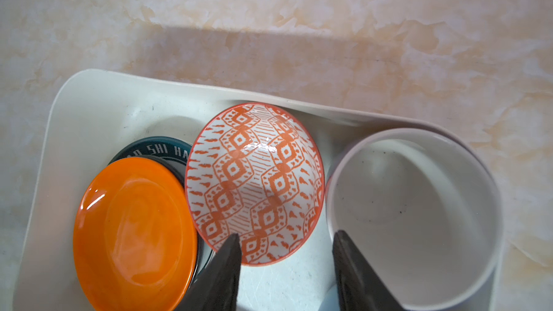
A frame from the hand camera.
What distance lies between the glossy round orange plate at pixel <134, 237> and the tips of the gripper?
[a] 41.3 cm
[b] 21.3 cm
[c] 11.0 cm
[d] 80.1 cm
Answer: [b]
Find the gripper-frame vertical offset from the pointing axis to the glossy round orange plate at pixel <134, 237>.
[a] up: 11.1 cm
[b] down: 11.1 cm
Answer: [b]
